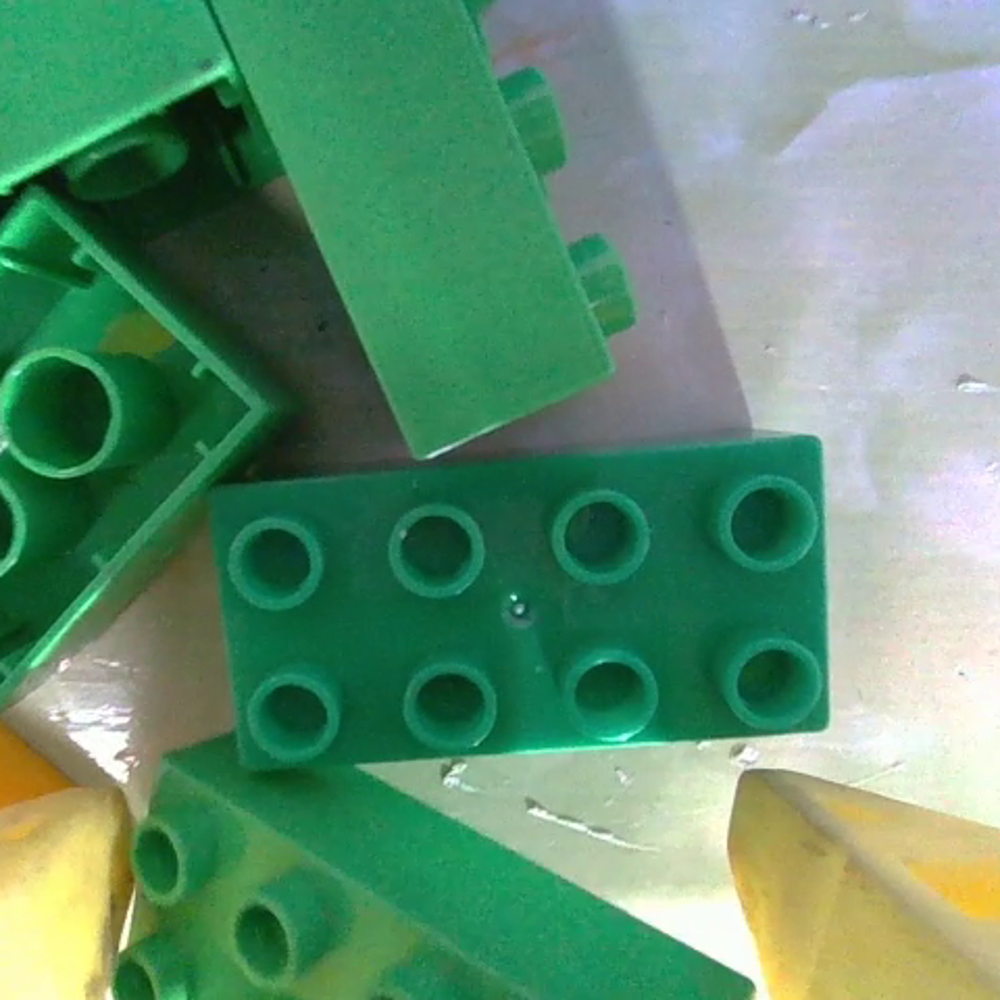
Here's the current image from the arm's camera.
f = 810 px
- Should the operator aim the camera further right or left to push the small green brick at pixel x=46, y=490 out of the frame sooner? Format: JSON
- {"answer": "right"}
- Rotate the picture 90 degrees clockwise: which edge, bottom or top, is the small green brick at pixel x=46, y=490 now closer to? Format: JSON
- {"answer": "top"}
